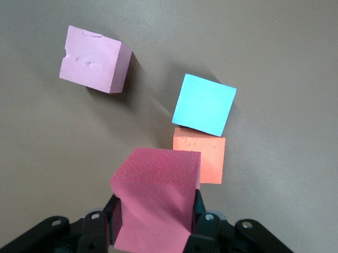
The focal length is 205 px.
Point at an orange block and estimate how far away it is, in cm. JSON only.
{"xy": [212, 160], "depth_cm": 24.9}
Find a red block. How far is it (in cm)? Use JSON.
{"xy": [159, 195], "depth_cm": 12.8}
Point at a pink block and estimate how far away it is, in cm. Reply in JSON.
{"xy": [94, 59], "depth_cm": 23.2}
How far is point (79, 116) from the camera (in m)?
0.31
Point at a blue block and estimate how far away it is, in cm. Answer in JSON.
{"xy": [204, 104], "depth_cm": 23.6}
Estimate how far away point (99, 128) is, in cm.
30.8
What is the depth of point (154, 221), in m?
0.13
